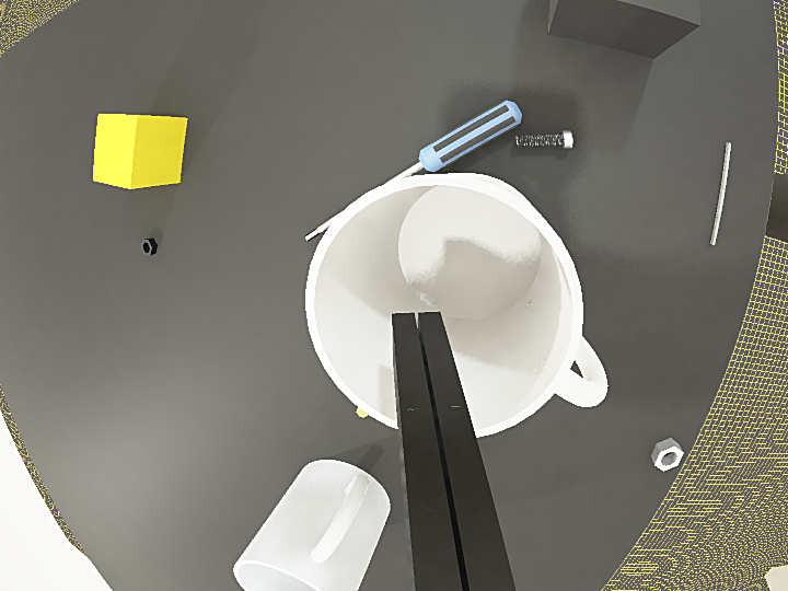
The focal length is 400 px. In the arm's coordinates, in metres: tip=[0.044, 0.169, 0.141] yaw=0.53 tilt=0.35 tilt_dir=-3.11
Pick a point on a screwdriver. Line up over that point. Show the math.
Screwdriver: pixel (455, 145)
Spot straight below the gripper: (457, 260)
Error right in the picture ≈ 0.001 m
Error up in the picture ≈ 0.062 m
Picture right, in the arm's axes = (cos(yaw), sin(yaw)) = (cos(0.53), sin(0.53)) = (0.863, 0.506)
Picture up, in the arm's axes = (-sin(yaw), cos(yaw)) = (-0.506, 0.863)
Move = error right × picture right + error up × picture up = 0.001 × (0.863, 0.506) + 0.062 × (-0.506, 0.863) = (-0.031, 0.054) m
New position = tip + move = (0.044, 0.169) + (-0.031, 0.054) = (0.013, 0.223) m
Distance to move = √((-0.031)² + 0.054²) = 0.062 m
Lined up already (within 0.02 m)? 0.062 ≥ 0.02, so no
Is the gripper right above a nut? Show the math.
Nut: pixel (668, 459)
Spot straight below the gripper: (457, 260)
Error right in the picture ≈ 0.159 m
Error up in the picture ≈ -0.130 m
Picture right, in the arm's axes = (cos(yaw), sin(yaw)) = (cos(0.53), sin(0.53)) = (0.863, 0.506)
Picture up, in the arm's axes = (-sin(yaw), cos(yaw)) = (-0.506, 0.863)
Move = error right × picture right + error up × picture up = 0.159 × (0.863, 0.506) + (-0.130) × (-0.506, 0.863) = (0.203, -0.032) m
New position = tip + move = (0.044, 0.169) + (0.203, -0.032) = (0.247, 0.137) m
Distance to move = √(0.203² + (-0.032)²) = 0.206 m
Lined up (within 0.02 m)? 0.206 ≥ 0.02, so no
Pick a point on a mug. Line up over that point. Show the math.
Mug: pixel (461, 279)
Spot straight below the gripper: (457, 260)
Error right in the picture ≈ 0.003 m
Error up in the picture ≈ -0.011 m
Picture right, in the arm's axes = (cos(yaw), sin(yaw)) = (cos(0.53), sin(0.53)) = (0.863, 0.506)
Picture up, in the arm's axes = (-sin(yaw), cos(yaw)) = (-0.506, 0.863)
Move = error right × picture right + error up × picture up = 0.003 × (0.863, 0.506) + (-0.011) × (-0.506, 0.863) = (0.008, -0.008) m
New position = tip + move = (0.044, 0.169) + (0.008, -0.008) = (0.052, 0.161) m
Distance to move = √(0.008² + (-0.008)²) = 0.011 m
Lined up already (within 0.02 m)? 0.011 < 0.02, so yes
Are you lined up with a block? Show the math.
Block: pixel (138, 150)
Spot straight below the gripper: (457, 260)
Error right in the picture ≈ -0.193 m
Error up in the picture ≈ 0.076 m
Picture right, in the arm's axes = (cos(yaw), sin(yaw)) = (cos(0.53), sin(0.53)) = (0.863, 0.506)
Picture up, in the arm's axes = (-sin(yaw), cos(yaw)) = (-0.506, 0.863)
Move = error right × picture right + error up × picture up = -0.193 × (0.863, 0.506) + 0.076 × (-0.506, 0.863) = (-0.205, -0.032) m
New position = tip + move = (0.044, 0.169) + (-0.205, -0.032) = (-0.161, 0.137) m
Distance to move = √((-0.205)² + (-0.032)²) = 0.207 m
Lined up (within 0.02 m)? 0.207 ≥ 0.02, so no
